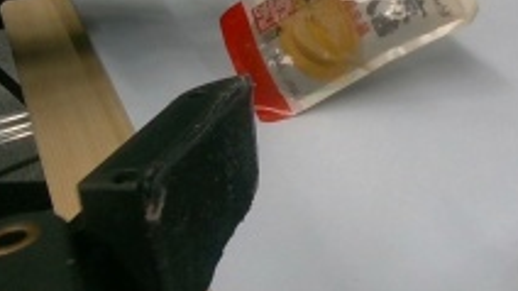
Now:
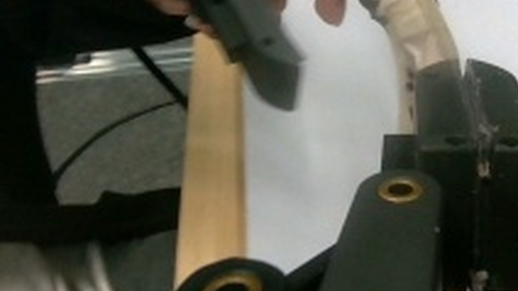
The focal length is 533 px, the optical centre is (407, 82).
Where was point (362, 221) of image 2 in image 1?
on the gripper
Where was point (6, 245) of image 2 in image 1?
out of view
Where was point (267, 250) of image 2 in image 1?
hidden
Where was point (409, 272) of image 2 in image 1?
on the gripper
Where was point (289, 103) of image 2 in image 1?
moved
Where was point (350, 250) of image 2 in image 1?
on the gripper
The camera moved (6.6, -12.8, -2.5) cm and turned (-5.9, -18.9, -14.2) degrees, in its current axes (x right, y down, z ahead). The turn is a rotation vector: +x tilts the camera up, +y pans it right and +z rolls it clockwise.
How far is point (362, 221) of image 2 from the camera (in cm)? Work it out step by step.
In image 1: it moves with the camera, so can't triangulate
Depth by eye ≈ 6.6 cm
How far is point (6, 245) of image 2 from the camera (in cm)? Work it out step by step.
In image 1: out of view, so can't triangulate
Depth by eye ≈ 36.9 cm
